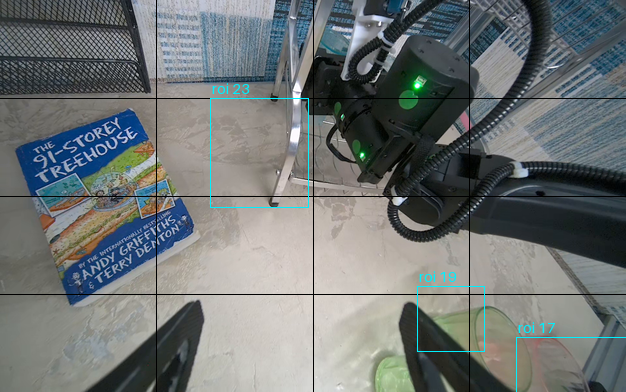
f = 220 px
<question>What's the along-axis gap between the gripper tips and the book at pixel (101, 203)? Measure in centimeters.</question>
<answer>Around 16.4 centimetres.</answer>
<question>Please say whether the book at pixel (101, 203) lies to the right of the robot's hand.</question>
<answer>No.</answer>
